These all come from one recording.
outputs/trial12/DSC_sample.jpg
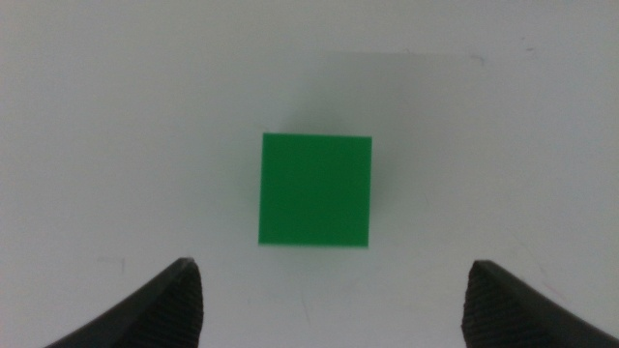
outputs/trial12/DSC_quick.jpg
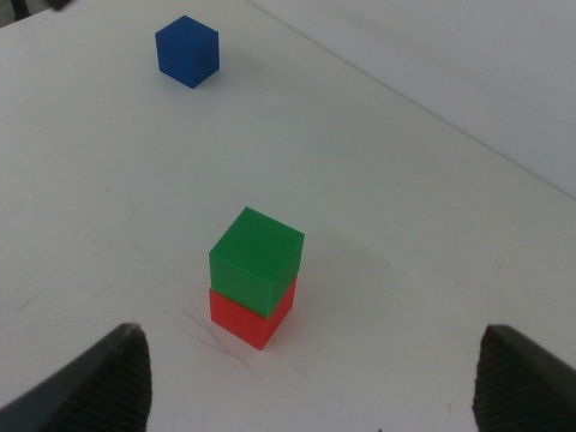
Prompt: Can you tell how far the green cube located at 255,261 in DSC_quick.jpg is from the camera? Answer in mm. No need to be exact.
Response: The depth is 378 mm.

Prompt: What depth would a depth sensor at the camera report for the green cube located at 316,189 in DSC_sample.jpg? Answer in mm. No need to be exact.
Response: Looks like 193 mm.

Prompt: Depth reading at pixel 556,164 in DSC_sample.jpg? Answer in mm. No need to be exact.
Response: Pixel 556,164 in DSC_sample.jpg sits about 247 mm away.

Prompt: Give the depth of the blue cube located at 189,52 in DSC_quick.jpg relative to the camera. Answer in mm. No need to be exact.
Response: Around 591 mm.

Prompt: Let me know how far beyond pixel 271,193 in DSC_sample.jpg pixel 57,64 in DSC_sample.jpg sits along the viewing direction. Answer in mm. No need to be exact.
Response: My estimate is 49 mm.

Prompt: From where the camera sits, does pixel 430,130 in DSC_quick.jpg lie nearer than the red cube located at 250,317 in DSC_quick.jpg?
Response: No

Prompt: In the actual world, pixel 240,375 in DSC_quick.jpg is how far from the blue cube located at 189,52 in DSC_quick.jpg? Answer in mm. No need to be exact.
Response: I get 351 mm.

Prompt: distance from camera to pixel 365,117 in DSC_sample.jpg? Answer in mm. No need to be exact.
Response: I'd say 245 mm.

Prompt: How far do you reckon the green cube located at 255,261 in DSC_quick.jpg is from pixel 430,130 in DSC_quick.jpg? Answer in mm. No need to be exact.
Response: That's roughly 333 mm.

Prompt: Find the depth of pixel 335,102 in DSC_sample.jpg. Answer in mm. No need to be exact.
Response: 244 mm, roughly.

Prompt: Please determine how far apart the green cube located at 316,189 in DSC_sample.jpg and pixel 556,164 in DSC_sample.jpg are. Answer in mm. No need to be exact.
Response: My estimate is 146 mm.

